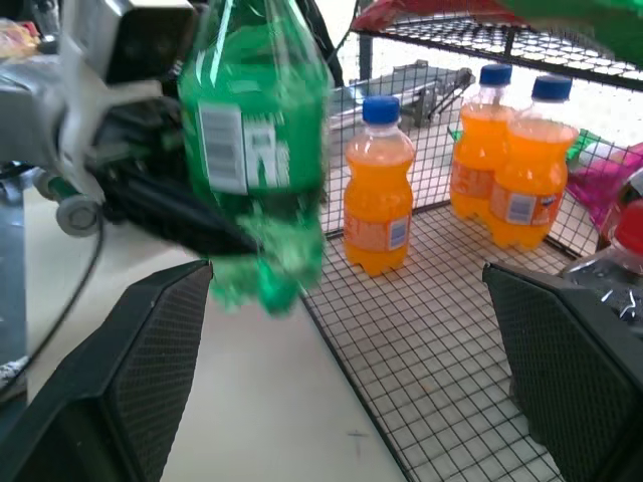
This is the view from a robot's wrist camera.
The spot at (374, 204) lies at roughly 336 mm from the camera.
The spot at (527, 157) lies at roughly 344 mm from the camera.
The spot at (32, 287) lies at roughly 393 mm from the camera.
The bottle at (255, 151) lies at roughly 155 mm from the camera.
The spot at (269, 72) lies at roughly 150 mm from the camera.
